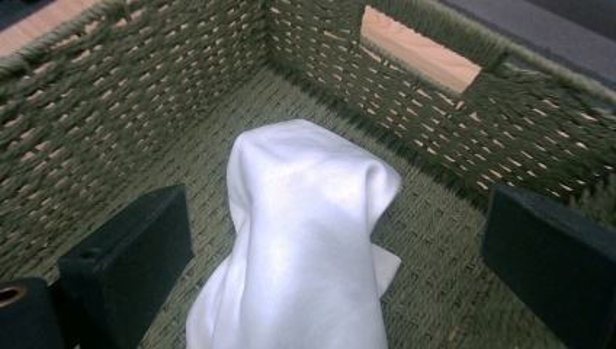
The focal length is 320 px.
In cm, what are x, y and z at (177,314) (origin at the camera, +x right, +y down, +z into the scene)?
(-8.4, 9.1, 20.3)

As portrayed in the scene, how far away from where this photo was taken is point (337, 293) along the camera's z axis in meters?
0.152

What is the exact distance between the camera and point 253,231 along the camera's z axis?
0.161 metres

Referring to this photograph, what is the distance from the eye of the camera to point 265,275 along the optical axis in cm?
15.0

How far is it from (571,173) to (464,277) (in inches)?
3.59

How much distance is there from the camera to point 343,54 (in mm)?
235

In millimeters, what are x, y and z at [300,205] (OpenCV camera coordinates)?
(-4, 16, 157)

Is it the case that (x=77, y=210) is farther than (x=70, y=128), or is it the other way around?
(x=77, y=210)

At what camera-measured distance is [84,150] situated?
19.6 cm

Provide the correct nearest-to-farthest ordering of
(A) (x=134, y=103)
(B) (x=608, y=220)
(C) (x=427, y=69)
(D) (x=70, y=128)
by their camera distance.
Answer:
(B) (x=608, y=220) → (D) (x=70, y=128) → (A) (x=134, y=103) → (C) (x=427, y=69)

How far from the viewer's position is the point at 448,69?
30.3cm

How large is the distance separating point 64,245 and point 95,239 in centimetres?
20.8

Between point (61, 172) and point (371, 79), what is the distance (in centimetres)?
21.4

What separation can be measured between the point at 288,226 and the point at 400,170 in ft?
0.423

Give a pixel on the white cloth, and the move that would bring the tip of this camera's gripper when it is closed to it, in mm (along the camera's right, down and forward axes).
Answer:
(305, 240), offset (-10, 25, 39)

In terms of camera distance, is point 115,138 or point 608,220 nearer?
point 608,220

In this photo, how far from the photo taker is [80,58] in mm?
164

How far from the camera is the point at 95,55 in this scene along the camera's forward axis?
0.168 meters
